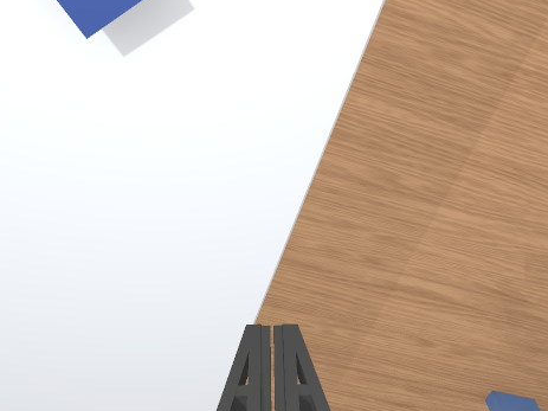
Left/right offset of point [20, 258] with respect to the end effector? (in millimetres) Format: JSON Count right as positive. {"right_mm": -211}
Can you tell me the distance from the gripper's fingers to point [229, 269]? (in millimetres) Format: JSON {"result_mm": 335}
Relative to the hand, does point [340, 12] fall on the left or right? Format: JSON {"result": "right"}
